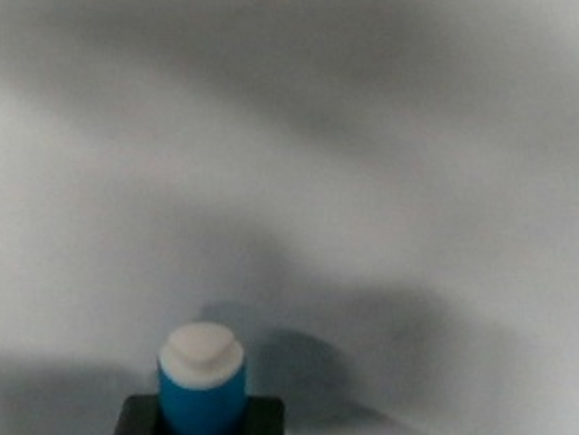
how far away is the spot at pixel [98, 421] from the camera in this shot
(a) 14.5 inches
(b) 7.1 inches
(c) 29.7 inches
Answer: b
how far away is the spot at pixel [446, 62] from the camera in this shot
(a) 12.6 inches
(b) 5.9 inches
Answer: b
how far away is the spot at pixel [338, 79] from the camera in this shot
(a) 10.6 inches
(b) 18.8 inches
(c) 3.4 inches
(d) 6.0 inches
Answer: d
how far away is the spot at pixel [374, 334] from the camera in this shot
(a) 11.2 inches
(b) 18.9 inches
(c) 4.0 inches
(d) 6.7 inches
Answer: d
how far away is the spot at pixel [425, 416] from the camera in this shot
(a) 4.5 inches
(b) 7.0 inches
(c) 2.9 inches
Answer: b
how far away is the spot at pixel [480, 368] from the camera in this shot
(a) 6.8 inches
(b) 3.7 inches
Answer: a
